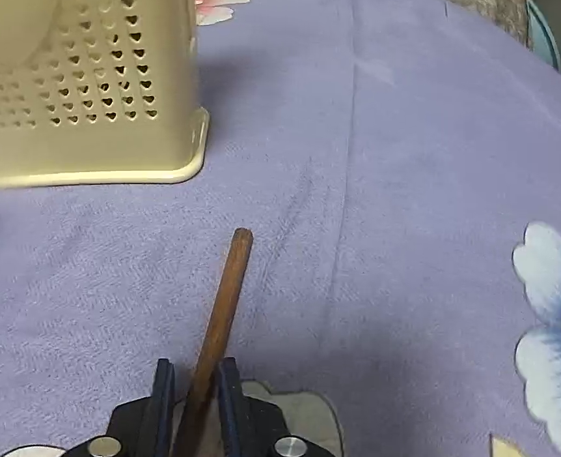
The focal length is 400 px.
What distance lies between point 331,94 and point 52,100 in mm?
159

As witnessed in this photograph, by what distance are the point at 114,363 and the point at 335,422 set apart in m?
0.078

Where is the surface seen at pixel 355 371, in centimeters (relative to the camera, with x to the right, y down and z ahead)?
(2.7, 4.8, 13.0)

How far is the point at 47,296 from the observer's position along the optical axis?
13.9 cm

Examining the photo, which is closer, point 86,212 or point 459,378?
point 459,378

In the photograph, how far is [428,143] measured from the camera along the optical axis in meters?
0.213

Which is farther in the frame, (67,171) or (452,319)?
(67,171)

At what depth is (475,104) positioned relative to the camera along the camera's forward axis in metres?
0.247

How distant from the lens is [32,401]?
0.364ft

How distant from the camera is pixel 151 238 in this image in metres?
0.160

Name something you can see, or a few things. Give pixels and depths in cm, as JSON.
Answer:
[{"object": "loose brown chopstick", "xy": [227, 293], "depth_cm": 14.6}, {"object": "cream perforated utensil holder", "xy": [51, 45], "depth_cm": 12.3}]

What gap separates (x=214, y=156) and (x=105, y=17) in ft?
0.298

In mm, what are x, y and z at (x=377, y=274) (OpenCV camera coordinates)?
(39, 17, 156)

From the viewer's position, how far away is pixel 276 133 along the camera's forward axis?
20.8 centimetres

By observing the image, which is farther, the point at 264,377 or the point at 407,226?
the point at 407,226

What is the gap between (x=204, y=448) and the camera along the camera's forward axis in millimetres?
109

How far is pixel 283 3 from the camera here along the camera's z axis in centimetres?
34.3

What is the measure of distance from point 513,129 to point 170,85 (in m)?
0.220
